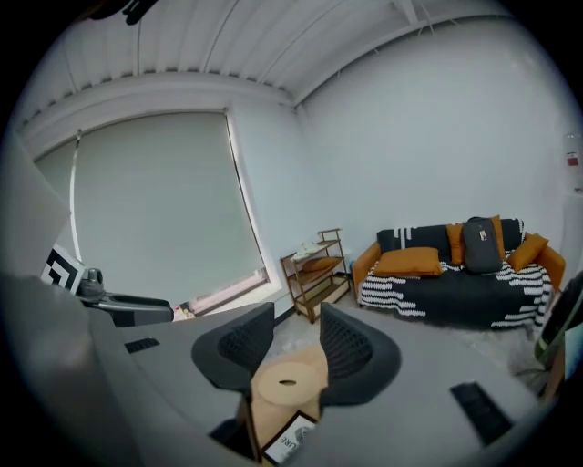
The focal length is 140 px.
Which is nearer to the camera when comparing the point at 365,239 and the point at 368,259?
the point at 368,259

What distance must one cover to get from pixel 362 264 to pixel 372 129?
5.551ft

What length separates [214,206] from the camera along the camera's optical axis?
4.797 ft

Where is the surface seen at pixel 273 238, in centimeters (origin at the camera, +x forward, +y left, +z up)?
(165.5, 23.5, -5.5)

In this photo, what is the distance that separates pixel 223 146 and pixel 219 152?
120 mm

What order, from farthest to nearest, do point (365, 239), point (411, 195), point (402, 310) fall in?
point (365, 239)
point (411, 195)
point (402, 310)

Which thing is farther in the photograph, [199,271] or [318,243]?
[318,243]

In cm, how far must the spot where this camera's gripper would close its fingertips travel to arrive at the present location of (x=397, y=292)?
138.9

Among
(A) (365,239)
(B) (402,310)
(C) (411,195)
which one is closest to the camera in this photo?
(B) (402,310)

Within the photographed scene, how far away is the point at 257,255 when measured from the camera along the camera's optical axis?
176.6 cm

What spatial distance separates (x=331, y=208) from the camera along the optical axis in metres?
2.220

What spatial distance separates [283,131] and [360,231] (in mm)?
1921

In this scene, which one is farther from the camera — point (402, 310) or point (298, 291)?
point (298, 291)

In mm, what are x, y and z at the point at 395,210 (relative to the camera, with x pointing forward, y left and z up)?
(1523, -1316, 305)

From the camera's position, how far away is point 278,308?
162.2cm

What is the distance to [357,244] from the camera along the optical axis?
205.7cm

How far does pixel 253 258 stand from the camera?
173.0cm

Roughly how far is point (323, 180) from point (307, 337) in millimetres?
2222

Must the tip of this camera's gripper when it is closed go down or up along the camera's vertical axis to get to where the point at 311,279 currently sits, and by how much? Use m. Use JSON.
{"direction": "down", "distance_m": 0.452}

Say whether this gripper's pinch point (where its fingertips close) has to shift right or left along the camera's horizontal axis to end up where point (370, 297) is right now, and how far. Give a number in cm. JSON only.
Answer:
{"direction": "right", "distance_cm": 78.6}

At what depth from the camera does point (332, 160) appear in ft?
6.352

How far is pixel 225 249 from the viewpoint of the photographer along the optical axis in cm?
152.3

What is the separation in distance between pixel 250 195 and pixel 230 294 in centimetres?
127.9

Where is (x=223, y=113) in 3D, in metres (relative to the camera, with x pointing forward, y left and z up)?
(1.472, 0.990, 1.715)

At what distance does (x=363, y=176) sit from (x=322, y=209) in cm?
83.6

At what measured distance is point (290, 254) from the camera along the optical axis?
1792 mm

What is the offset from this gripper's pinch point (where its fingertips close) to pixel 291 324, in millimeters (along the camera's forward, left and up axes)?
(1445, 20, -1077)
